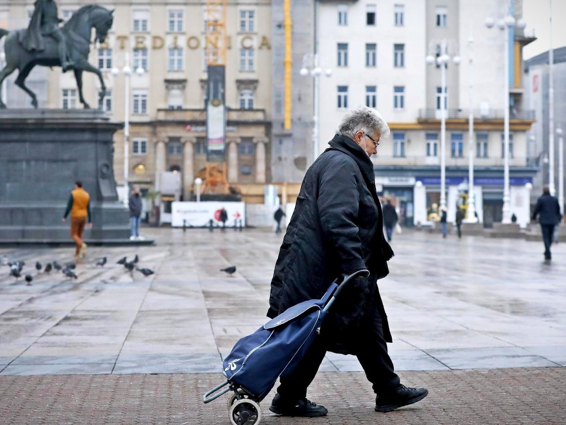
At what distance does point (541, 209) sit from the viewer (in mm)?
24135

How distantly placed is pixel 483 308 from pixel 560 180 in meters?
57.3

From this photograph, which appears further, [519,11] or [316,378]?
[519,11]

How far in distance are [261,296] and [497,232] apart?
3317cm

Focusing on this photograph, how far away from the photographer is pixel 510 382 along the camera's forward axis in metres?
7.50

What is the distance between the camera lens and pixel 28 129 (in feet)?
101

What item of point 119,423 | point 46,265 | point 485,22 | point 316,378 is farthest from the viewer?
point 485,22

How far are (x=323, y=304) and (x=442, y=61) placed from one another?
51523 millimetres

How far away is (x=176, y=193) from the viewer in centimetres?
7842

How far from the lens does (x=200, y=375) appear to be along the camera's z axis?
7.88 metres

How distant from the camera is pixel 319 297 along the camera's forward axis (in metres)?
6.17

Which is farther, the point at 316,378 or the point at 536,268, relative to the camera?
the point at 536,268

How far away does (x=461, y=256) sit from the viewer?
2768 centimetres

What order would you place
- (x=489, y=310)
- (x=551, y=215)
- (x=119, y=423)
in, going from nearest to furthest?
(x=119, y=423), (x=489, y=310), (x=551, y=215)

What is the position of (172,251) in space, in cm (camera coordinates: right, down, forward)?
(-323, 114, 3010)

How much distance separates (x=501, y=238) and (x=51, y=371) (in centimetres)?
3949

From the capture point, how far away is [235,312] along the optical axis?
1238 cm

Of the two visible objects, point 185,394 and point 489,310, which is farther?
point 489,310

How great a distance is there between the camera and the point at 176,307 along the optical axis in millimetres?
12978

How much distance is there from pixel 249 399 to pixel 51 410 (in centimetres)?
142

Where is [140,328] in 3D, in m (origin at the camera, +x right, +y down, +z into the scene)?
(-1.48, 1.21, 10.80)

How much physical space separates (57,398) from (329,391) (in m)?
1.87

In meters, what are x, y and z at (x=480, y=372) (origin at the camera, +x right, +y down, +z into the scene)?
(1.51, 1.23, 7.95)
